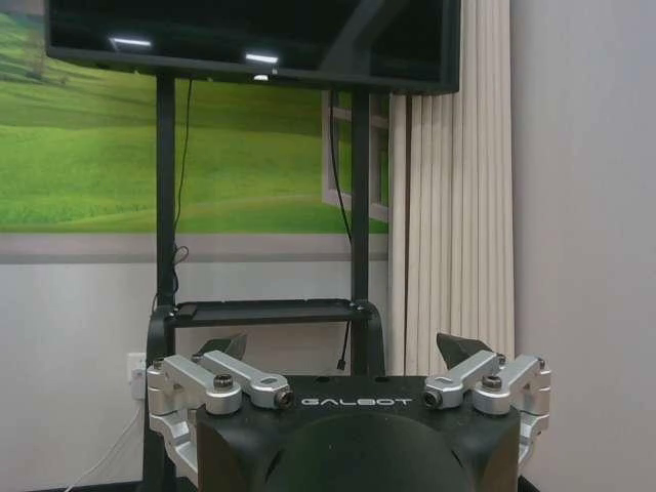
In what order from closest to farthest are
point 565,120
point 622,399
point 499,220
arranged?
1. point 622,399
2. point 565,120
3. point 499,220

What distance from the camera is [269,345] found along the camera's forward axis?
1194 millimetres

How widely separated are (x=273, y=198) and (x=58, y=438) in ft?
2.933

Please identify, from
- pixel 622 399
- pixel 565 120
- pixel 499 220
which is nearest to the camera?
pixel 622 399

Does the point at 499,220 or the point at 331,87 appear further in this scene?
the point at 499,220

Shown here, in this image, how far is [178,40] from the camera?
89.1cm

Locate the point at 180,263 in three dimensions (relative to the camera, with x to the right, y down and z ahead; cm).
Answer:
(-40.6, 4.2, 114.0)

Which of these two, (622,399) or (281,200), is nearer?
(622,399)

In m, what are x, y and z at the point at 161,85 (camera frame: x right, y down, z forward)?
(-0.402, -0.405, 0.987)

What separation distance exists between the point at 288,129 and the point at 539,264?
0.810 m

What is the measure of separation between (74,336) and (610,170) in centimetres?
141.0

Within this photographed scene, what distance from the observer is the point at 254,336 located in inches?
46.54

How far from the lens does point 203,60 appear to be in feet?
2.972

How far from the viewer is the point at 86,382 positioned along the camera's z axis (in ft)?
3.637

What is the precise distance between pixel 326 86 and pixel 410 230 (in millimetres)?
440

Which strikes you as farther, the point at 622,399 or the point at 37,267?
the point at 37,267

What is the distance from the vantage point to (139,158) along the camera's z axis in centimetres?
111.3

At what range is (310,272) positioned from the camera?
3.971 ft

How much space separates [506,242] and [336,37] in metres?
0.732

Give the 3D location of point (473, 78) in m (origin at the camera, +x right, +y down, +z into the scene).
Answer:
(0.423, -0.485, 1.135)

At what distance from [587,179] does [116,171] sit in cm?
121.3

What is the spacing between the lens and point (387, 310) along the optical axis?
118.7 centimetres

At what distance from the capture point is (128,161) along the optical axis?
1.108 m
